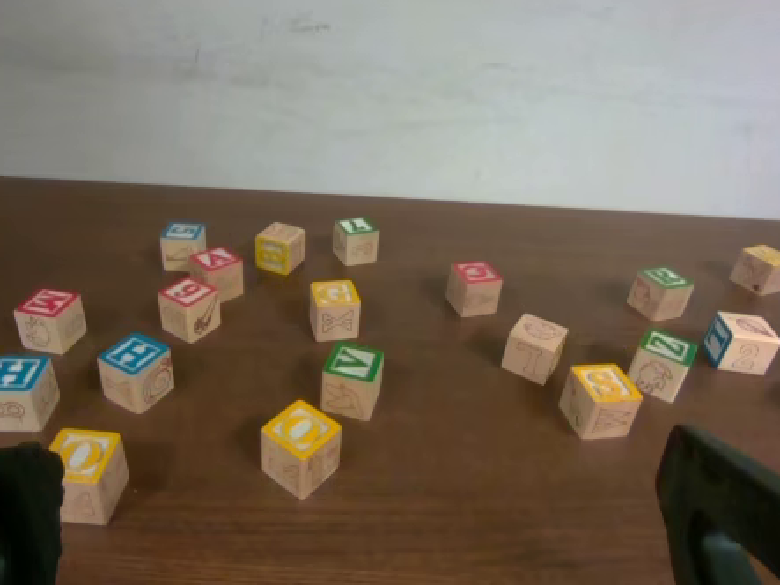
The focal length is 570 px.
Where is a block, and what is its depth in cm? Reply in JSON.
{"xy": [300, 436], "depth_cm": 28.7}
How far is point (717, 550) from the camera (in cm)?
8.2
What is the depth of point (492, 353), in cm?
40.7
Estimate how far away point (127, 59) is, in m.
0.566
